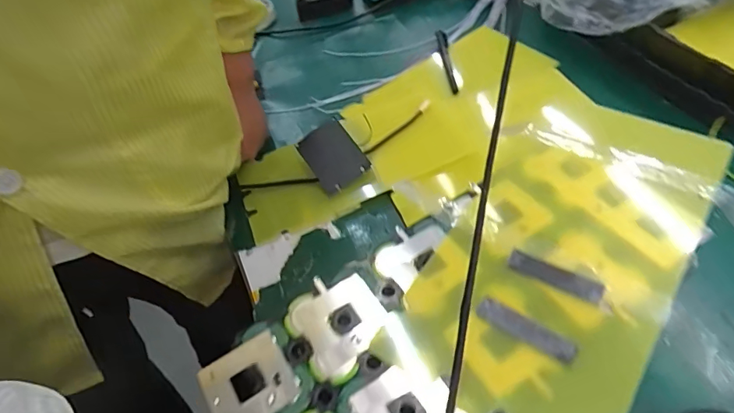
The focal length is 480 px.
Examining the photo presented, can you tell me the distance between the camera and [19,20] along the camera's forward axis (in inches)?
10.92

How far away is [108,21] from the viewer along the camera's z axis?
0.330 metres

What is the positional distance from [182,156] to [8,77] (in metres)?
0.162

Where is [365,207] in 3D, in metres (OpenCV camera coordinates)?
(-0.001, 0.001, 0.539)

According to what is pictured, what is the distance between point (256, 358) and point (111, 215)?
213mm

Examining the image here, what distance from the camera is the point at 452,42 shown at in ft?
2.443

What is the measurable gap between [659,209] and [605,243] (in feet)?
0.161

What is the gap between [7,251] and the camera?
1.264 ft

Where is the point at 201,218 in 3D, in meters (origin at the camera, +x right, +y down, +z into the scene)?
(-0.174, 0.013, 0.504)

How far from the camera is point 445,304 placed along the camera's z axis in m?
0.307

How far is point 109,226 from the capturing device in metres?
0.423

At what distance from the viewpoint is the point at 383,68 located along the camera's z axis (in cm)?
71.9

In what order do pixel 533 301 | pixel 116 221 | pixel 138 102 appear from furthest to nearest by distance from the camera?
pixel 116 221 → pixel 138 102 → pixel 533 301

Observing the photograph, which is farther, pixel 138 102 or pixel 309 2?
pixel 309 2

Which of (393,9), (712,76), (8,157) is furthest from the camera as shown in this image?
(393,9)

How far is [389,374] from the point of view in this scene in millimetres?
284

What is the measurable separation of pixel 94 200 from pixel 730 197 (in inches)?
19.06

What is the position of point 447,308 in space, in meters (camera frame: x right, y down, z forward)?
(0.051, 0.065, 0.305)

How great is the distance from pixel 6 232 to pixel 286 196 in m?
0.267

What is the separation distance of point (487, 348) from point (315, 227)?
28.6cm

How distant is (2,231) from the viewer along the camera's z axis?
0.372 m

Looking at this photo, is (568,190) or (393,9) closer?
(568,190)

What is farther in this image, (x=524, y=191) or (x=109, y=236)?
(x=109, y=236)
